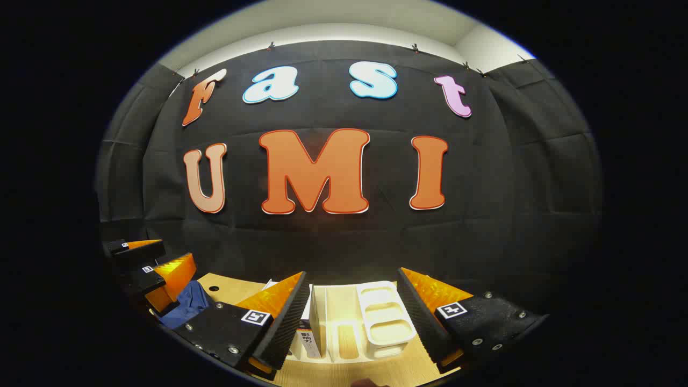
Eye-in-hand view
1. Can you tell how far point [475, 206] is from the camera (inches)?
It's roughly 25.0 inches from the lens.
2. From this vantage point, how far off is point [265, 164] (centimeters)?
53.7 centimeters or so.
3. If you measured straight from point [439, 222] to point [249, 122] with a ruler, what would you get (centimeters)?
approx 87.9 centimeters
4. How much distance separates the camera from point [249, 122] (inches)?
It's roughly 20.8 inches from the lens.
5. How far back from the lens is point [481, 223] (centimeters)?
Around 65.1 centimeters.
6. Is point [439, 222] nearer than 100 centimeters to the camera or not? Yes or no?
yes
